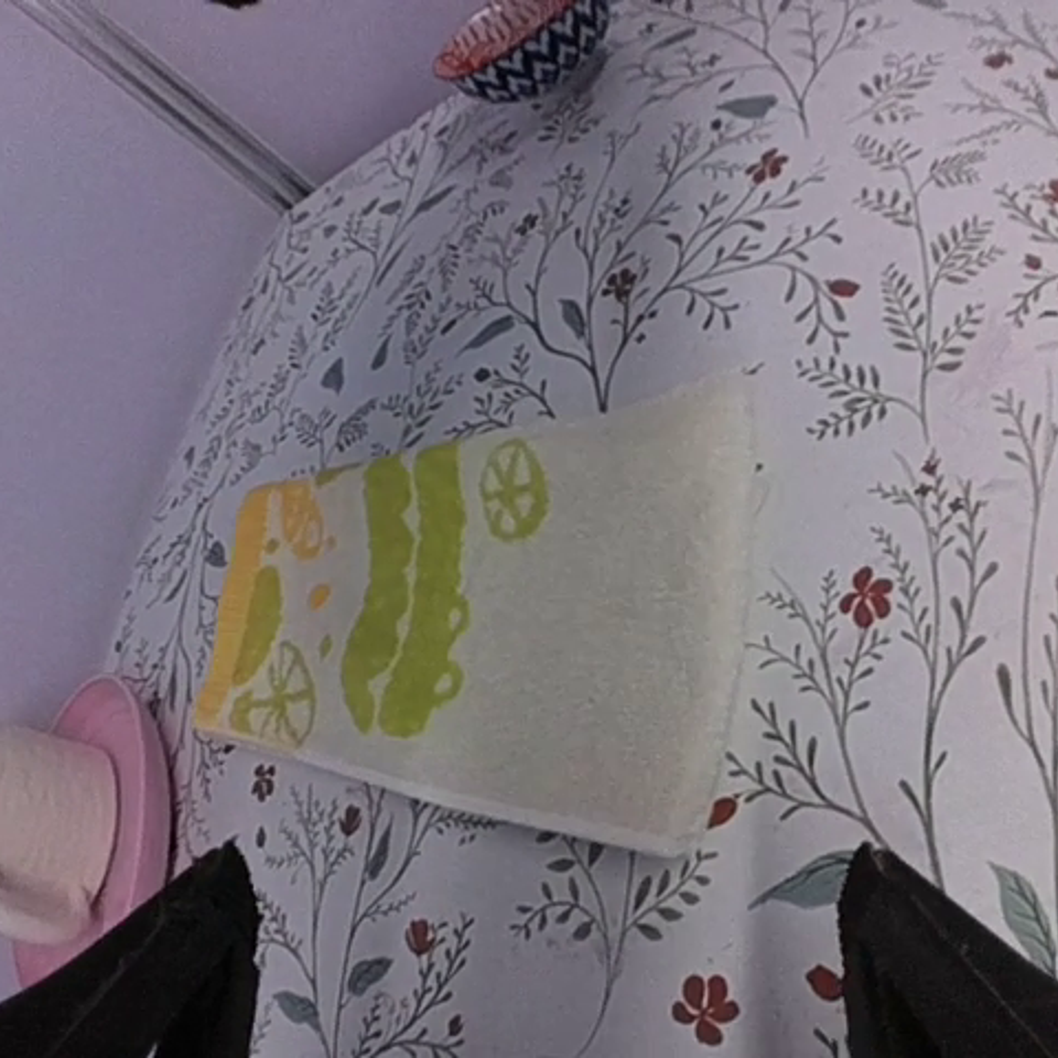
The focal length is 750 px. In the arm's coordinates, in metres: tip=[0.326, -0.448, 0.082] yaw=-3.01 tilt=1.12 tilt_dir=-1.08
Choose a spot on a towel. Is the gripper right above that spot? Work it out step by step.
Towel: at (488, 627)
Where the gripper would land: (764, 902)
Gap right in the image ~ -0.073 m
Gap up in the image ~ 0.084 m
Image right, in the arm's axes = (cos(yaw), sin(yaw)) = (cos(-3.01), sin(-3.01)) = (-0.991, -0.131)
Image up, in the arm's axes = (-sin(yaw), cos(yaw)) = (0.131, -0.991)
Move = gap right * image right + gap up * image up = -0.073 * (-0.991, -0.131) + 0.084 * (0.131, -0.991) = (0.083, -0.074) m
Goal = tip + move = (0.326, -0.448) + (0.083, -0.074) = (0.409, -0.522) m
Distance to move = sqrt(0.083**2 + (-0.074)**2) = 0.111 m
Lined up (within 0.02 m)? 0.111 >= 0.02, so no
